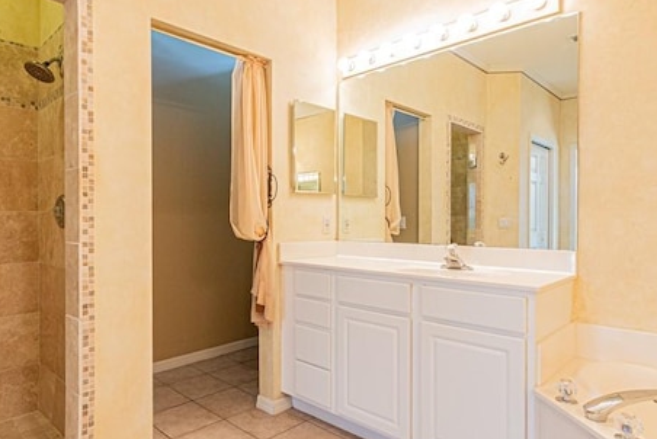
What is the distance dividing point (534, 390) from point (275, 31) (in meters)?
2.20

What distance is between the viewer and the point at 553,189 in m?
2.18

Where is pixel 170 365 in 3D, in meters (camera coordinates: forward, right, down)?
(3.19, -1.24, 1.14)

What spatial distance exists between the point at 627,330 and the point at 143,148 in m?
2.22

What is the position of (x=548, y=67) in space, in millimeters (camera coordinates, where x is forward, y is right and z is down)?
(2196, 1020, -715)

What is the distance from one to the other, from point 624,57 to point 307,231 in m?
1.72

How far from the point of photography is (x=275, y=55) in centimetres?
252

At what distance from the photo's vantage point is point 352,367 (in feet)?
7.23

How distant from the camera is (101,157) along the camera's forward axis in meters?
1.70

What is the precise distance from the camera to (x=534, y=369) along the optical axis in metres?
1.70

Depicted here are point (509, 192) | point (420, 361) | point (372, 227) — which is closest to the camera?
point (420, 361)

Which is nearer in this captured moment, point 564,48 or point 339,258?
point 564,48

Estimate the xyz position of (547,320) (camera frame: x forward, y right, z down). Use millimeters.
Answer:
(1792, 838, 396)

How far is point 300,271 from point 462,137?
1.18 m

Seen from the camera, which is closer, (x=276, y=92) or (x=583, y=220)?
(x=583, y=220)

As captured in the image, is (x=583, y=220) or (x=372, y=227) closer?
(x=583, y=220)

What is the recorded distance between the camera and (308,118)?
107 inches

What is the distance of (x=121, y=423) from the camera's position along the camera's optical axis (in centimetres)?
176

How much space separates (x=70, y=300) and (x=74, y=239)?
0.26 metres

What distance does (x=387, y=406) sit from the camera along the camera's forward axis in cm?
206

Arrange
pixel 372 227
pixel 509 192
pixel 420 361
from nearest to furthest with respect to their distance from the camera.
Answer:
pixel 420 361 < pixel 509 192 < pixel 372 227

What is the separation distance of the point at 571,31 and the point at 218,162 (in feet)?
8.29

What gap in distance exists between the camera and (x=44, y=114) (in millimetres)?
2227
